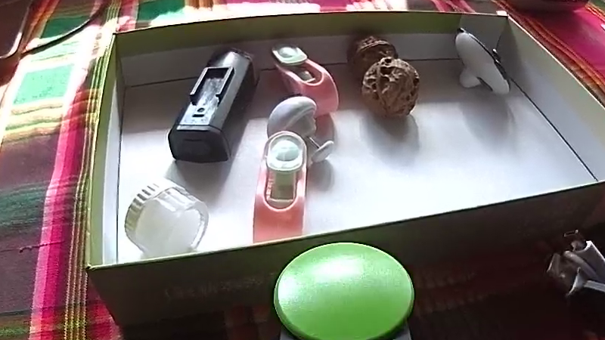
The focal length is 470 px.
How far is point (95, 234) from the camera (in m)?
0.135
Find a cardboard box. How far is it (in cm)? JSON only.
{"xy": [474, 172], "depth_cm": 22.1}
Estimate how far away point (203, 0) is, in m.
0.312
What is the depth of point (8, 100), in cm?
22.0
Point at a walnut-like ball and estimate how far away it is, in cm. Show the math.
Location: (389, 84)
Edges: (385, 116), (394, 57)
Apparent size = √((394 − 385)² + (116 − 57)²) = 60 px
Real size ≈ 3.0 cm
Distance = focal length × real size / apparent size = 470 × 3.0 / 60 = 23.5 cm
